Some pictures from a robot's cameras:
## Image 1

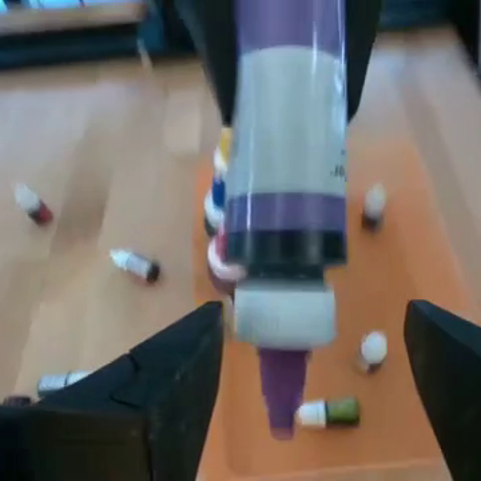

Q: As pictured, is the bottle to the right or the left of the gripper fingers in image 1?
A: left
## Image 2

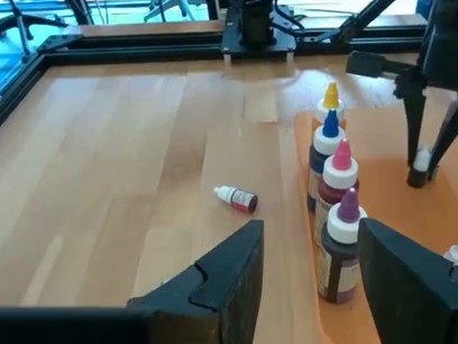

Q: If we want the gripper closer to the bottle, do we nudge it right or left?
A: right
